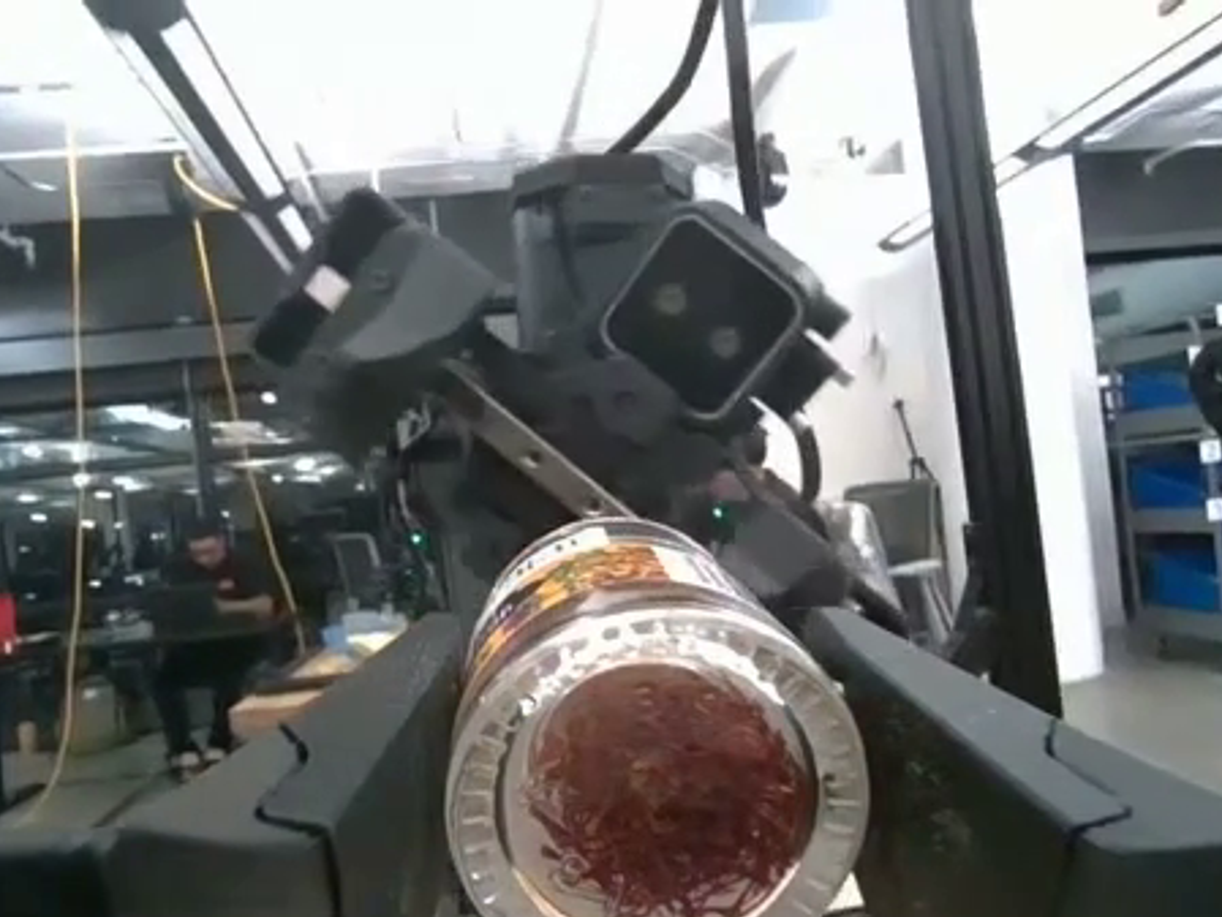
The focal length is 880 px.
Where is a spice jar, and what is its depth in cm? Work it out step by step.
Pixel: (659, 776)
Endpoints: (455, 748), (861, 748)
Size in pixels = 861 − 455 = 406 px
Physical size ≈ 3.8 cm
Depth = focal length × physical size ÷ size in pixels = 880 × 3.8 ÷ 406 = 8.2 cm
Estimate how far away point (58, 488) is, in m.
4.372
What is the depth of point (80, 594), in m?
4.303
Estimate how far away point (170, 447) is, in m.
4.413
